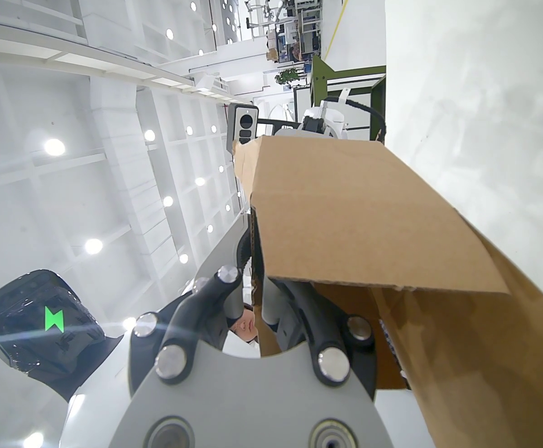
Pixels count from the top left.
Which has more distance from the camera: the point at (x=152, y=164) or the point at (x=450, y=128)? the point at (x=152, y=164)
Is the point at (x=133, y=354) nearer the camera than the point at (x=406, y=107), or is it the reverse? the point at (x=133, y=354)
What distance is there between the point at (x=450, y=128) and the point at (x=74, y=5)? roughly 5.44 m
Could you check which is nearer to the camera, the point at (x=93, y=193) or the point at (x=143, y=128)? the point at (x=93, y=193)
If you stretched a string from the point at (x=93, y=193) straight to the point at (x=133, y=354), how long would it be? roughly 4.65 m
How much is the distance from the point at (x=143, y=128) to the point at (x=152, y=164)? roughly 0.75 m
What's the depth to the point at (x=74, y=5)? roughly 2.76 m
